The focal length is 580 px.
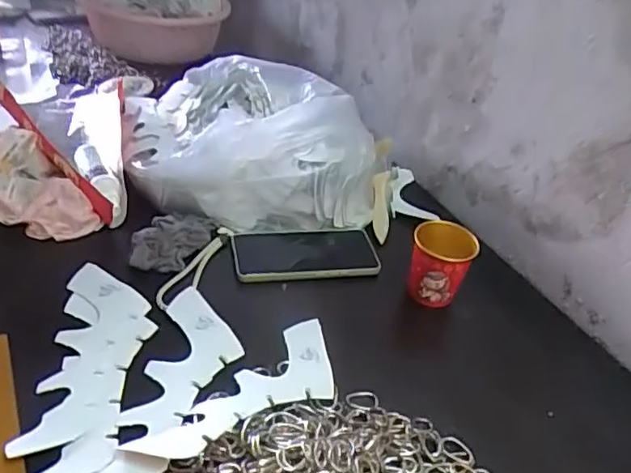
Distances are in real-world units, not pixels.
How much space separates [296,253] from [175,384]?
0.786 ft

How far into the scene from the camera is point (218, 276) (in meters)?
0.627

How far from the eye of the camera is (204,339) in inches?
21.96

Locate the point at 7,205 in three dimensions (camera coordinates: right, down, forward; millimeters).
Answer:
(-332, -34, 631)

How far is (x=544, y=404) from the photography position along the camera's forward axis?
1.788 feet

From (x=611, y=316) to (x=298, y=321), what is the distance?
13.00 inches

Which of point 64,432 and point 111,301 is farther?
point 111,301

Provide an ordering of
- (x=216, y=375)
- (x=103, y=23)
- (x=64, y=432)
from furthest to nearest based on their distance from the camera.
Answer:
(x=103, y=23)
(x=216, y=375)
(x=64, y=432)

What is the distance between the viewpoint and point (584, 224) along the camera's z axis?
2.024ft

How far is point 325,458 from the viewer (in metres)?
0.455

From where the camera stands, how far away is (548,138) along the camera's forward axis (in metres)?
0.641

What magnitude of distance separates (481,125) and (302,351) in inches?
14.67

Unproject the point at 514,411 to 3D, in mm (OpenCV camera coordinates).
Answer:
(182, 160, 535)

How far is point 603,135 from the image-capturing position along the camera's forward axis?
586 millimetres

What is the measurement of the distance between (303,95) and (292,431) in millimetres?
431

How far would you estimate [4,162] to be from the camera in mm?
645

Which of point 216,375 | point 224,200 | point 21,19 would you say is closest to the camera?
point 216,375

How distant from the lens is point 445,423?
514 mm

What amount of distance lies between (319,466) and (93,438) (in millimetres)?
179

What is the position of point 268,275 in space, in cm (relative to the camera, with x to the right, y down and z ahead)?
(-5.1, 4.3, 63.6)

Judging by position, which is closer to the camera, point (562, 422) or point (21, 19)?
point (562, 422)

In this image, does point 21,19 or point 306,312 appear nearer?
point 306,312

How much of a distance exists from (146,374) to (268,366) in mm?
108
